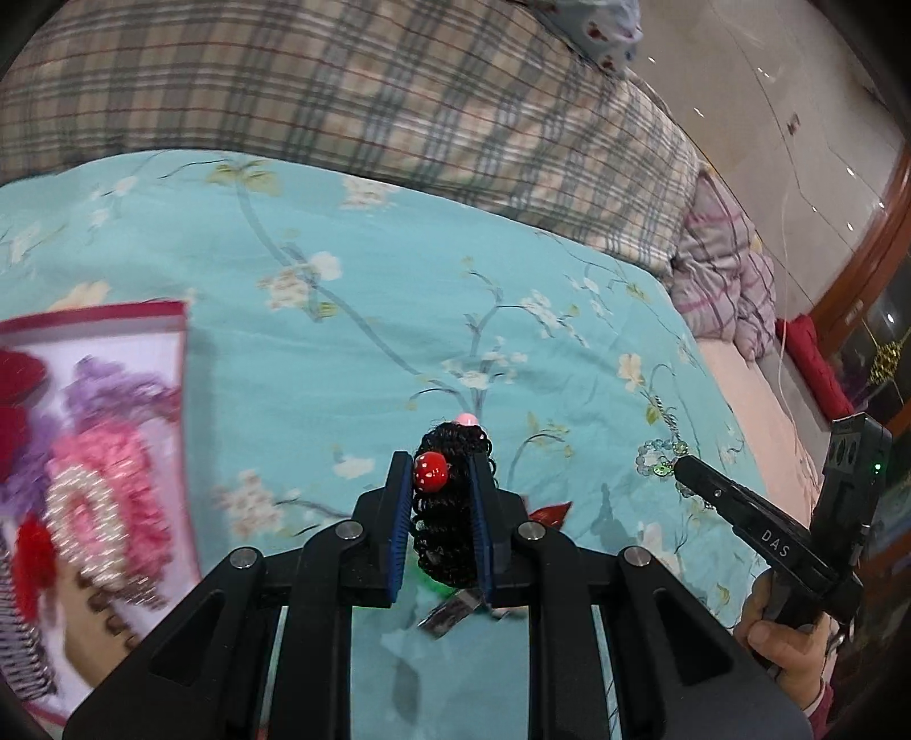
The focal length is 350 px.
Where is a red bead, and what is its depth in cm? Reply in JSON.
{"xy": [431, 471], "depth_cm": 11.3}
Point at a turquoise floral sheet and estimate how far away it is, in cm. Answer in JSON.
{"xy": [356, 312], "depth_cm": 28.9}
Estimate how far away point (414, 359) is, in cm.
28.9
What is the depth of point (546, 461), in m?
0.271
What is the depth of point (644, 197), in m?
0.525
